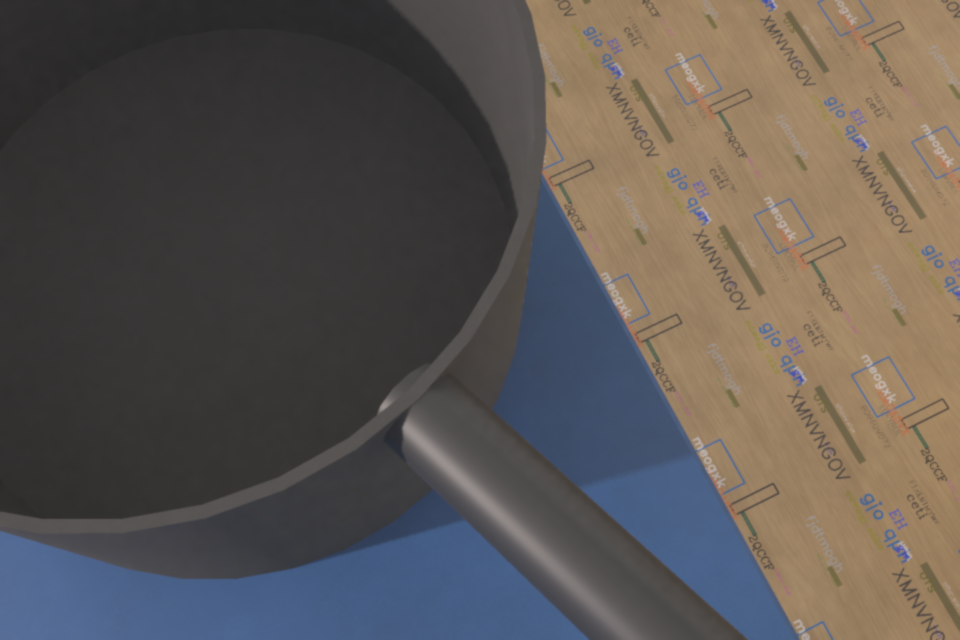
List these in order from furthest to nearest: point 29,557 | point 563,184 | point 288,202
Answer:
point 563,184 → point 288,202 → point 29,557

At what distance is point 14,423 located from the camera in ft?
1.207

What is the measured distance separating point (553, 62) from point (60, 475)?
0.856 m

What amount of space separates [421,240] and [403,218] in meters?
0.010

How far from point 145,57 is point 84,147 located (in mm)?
39

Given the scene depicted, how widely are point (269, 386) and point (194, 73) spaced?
118 mm

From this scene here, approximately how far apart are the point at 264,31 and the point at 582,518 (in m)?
0.245

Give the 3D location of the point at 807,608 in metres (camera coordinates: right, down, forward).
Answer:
(0.272, 0.240, 0.970)

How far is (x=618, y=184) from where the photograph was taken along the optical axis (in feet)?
3.596

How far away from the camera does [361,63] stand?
1.337ft

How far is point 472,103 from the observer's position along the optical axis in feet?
1.226

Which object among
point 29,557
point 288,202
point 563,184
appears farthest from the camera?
point 563,184

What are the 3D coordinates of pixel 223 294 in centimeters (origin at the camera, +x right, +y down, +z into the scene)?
(-8.4, -0.8, 38.1)

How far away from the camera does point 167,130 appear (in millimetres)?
400

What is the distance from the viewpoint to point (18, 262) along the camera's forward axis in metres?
0.385

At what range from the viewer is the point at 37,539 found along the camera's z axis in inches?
10.79

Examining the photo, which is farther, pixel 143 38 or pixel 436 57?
pixel 143 38

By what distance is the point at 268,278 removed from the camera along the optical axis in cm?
38.2

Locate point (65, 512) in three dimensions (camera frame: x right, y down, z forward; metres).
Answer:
(-0.127, 0.059, 0.359)

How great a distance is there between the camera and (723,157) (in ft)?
3.620

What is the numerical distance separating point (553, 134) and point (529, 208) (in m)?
0.861

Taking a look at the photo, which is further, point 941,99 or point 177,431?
point 941,99

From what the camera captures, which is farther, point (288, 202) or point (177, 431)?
point (288, 202)
